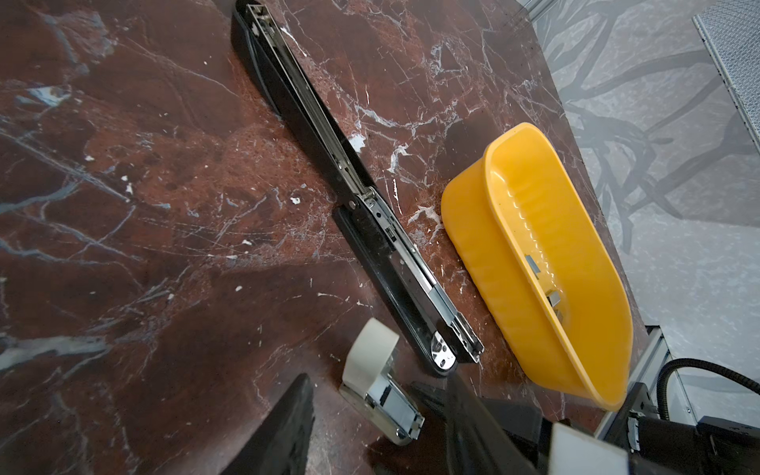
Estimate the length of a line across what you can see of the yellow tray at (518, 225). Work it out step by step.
Physical size ≈ 22.6 cm
Edges: (482, 157), (617, 409)
Apparent size = √((617 - 482)² + (409 - 157)²) = 286 px
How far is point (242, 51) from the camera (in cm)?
18.0
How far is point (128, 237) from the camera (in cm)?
13.2
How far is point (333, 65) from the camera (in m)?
0.238
